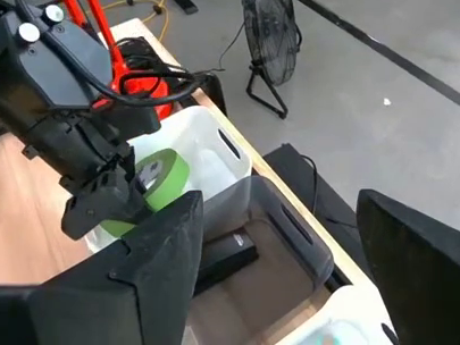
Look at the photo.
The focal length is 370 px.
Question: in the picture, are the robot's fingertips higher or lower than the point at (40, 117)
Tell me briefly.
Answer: In the picture, the robot's fingertips appear lower than the point at (40, 117).

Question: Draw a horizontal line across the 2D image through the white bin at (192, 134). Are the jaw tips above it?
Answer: No.

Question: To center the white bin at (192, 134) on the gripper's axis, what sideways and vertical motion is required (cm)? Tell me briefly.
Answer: The gripper should go 9.4cm to the left and 11.8cm down.

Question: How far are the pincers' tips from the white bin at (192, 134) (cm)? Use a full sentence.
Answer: Measured from the fingertips, the white bin at (192, 134) is 42.3cm away.

